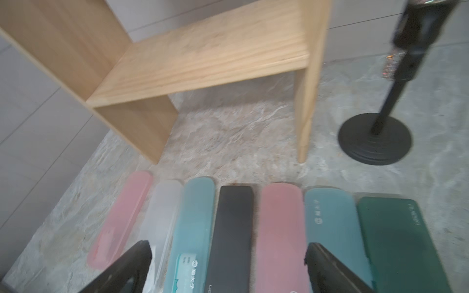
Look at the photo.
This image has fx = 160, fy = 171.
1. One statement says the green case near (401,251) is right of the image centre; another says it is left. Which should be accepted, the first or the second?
the first
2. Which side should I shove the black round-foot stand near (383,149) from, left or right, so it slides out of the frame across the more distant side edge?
right
